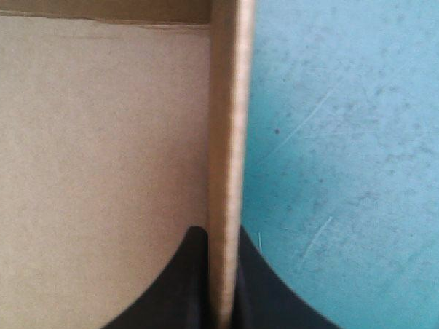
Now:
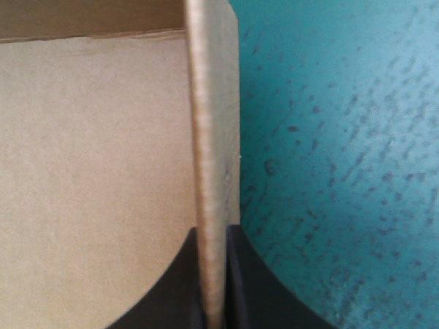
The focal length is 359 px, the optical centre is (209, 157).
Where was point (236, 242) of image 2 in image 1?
on the gripper
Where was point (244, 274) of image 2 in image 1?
on the gripper
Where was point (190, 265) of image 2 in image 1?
on the gripper
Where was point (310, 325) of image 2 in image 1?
on the gripper
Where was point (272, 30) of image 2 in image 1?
out of view
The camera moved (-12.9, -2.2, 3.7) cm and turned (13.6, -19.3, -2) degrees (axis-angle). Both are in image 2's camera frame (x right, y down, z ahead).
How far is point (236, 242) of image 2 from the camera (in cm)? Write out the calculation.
In image 1: it moves with the camera, so can't triangulate
Depth ≈ 10.4 cm
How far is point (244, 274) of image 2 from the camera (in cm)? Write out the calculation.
In image 1: it moves with the camera, so can't triangulate
Depth ≈ 8.7 cm
